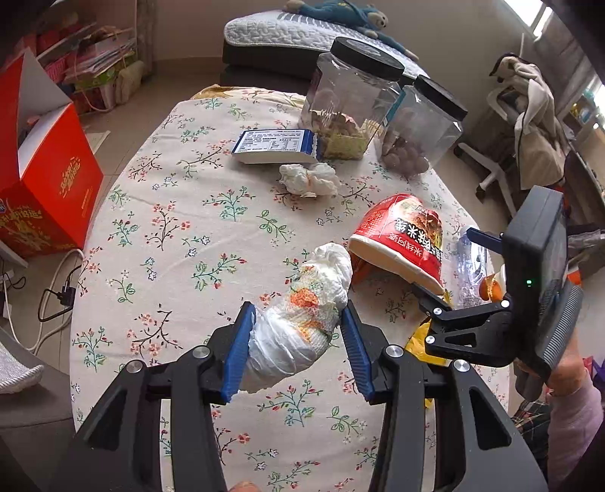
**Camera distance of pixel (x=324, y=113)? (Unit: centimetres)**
I'd estimate 25.6 cm.

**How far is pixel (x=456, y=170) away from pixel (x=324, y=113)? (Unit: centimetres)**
Looks like 107.5 cm.

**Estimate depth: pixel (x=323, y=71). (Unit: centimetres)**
21.7 cm or so.

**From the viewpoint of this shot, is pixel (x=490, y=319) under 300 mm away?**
yes

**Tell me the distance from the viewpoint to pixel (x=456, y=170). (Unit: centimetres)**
Its depth is about 94.9 cm.

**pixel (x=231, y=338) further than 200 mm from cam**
no

